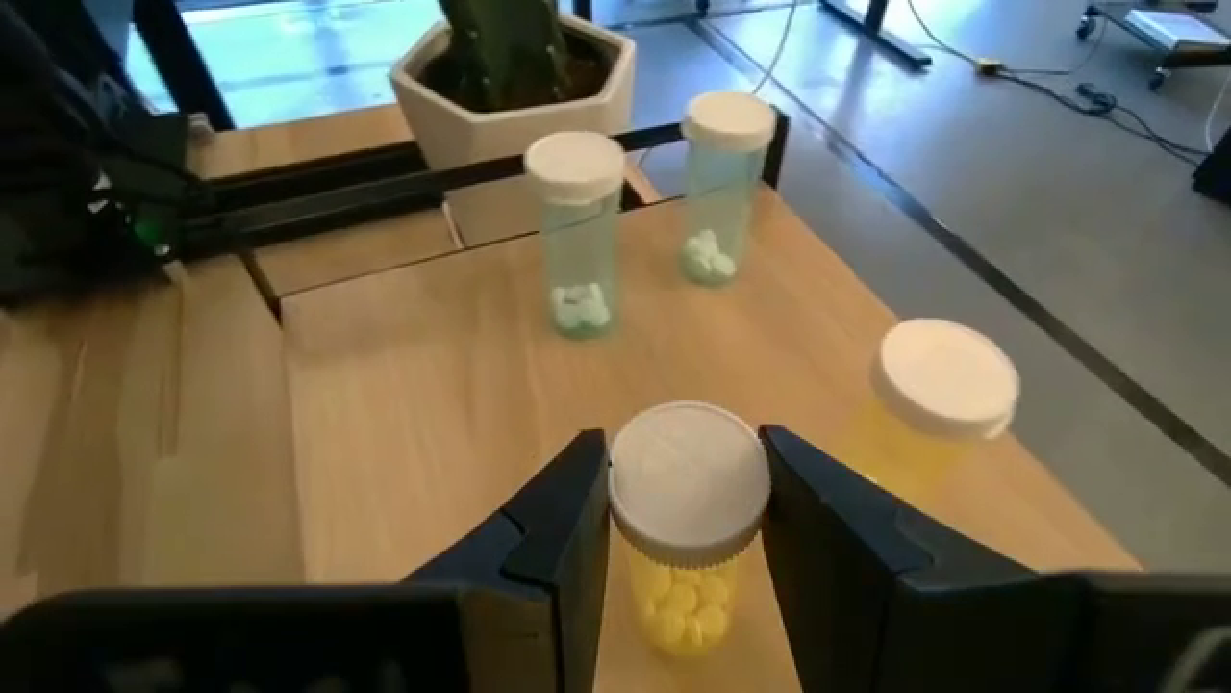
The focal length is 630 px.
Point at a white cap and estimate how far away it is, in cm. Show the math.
Pixel: (689, 468)
Opposite edges: (689, 403), (689, 566)
Size in pixels = 566 - 403 = 163 px
True size ~ 2.6 cm
Depth = focal length * true size / size in pixels = 630 * 2.6 / 163 = 10.0 cm
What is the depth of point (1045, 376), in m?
1.464
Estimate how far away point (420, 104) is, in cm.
34.0
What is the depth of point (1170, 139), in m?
2.196
